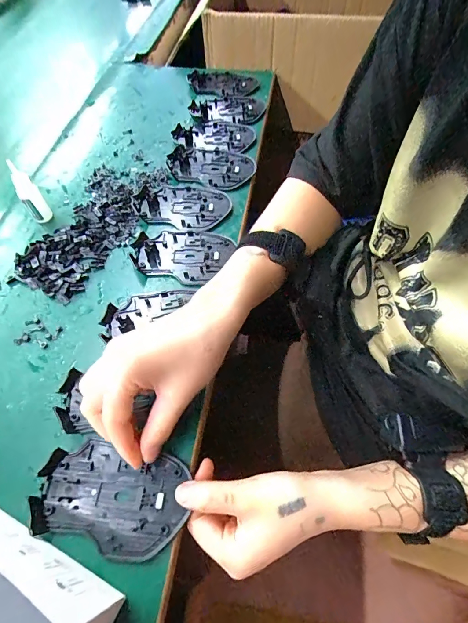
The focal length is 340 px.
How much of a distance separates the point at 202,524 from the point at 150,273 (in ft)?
0.80

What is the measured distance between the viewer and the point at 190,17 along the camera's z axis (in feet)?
2.80

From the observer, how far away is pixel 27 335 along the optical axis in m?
0.33

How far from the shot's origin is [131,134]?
20.21 inches

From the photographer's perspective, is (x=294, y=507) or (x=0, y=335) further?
(x=0, y=335)

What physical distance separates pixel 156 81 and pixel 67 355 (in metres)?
0.54

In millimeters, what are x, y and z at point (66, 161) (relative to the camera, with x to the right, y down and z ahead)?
(-240, -215, 482)

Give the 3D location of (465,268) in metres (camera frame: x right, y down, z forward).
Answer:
(0.166, -0.031, 0.242)

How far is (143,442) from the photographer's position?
0.24 m

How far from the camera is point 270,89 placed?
22.91 inches

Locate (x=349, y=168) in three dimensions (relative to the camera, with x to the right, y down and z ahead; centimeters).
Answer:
(10.7, -13.1, 31.0)

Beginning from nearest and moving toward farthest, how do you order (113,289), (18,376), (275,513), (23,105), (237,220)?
(275,513)
(18,376)
(113,289)
(237,220)
(23,105)

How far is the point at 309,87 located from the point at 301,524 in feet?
2.27

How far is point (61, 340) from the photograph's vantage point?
1.092ft

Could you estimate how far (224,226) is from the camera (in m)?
0.41

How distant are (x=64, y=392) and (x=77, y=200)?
26.2 cm

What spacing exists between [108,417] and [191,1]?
41.84 inches

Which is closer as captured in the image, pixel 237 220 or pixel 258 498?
pixel 258 498

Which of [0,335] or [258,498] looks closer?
[258,498]

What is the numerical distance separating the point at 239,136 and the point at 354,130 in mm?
247

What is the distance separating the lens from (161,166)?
0.46m

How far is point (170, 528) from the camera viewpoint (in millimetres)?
247

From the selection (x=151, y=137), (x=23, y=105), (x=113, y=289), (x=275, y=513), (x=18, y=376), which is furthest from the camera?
(x=23, y=105)
